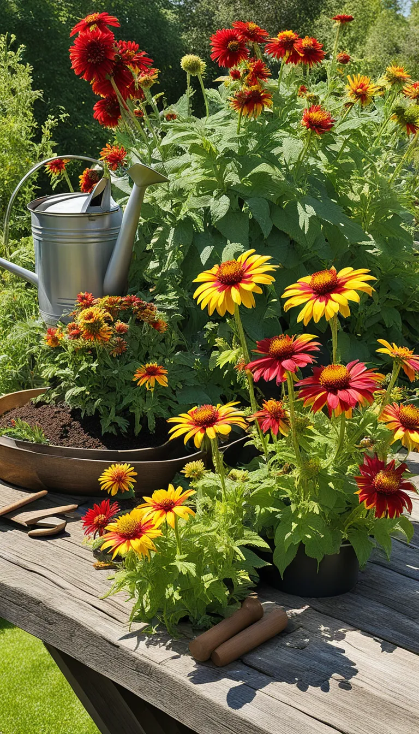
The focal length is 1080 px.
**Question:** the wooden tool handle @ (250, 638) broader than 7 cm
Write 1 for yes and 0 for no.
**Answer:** 0

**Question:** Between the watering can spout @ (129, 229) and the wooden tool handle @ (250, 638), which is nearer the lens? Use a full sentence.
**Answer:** Of the wooden tool handle @ (250, 638) and the watering can spout @ (129, 229), nearest the camera position is the wooden tool handle.

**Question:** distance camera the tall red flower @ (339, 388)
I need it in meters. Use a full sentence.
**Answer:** The tall red flower @ (339, 388) has a depth from the camera of 1.572 m.

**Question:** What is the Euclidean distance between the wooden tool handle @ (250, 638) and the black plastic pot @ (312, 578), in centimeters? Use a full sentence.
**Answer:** Taking depth into account, the wooden tool handle @ (250, 638) and the black plastic pot @ (312, 578) are 19.3 cm apart.

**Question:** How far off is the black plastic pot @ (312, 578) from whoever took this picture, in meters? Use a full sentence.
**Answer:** Measured from the camera, the black plastic pot @ (312, 578) is 1.787 m away.

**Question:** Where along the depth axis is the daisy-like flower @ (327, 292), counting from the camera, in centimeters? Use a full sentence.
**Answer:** The z-distance from the camera to the daisy-like flower @ (327, 292) is 159.4 cm.

